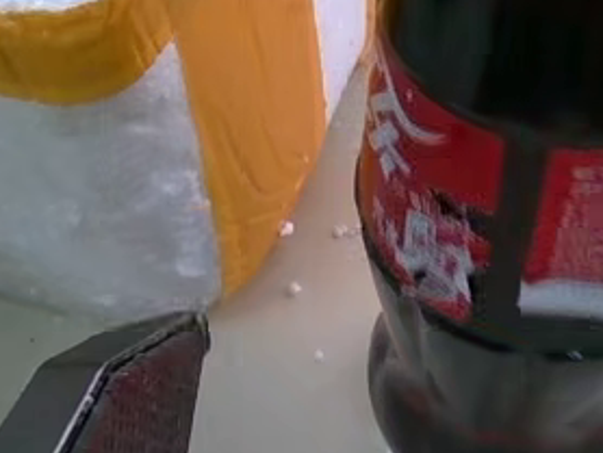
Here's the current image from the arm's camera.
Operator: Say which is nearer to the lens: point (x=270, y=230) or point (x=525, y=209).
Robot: point (x=525, y=209)
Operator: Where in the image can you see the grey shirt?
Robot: no grey shirt in this image
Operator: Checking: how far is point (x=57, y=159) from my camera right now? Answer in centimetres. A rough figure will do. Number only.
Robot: 14
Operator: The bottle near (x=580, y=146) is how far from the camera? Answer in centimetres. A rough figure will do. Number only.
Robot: 9
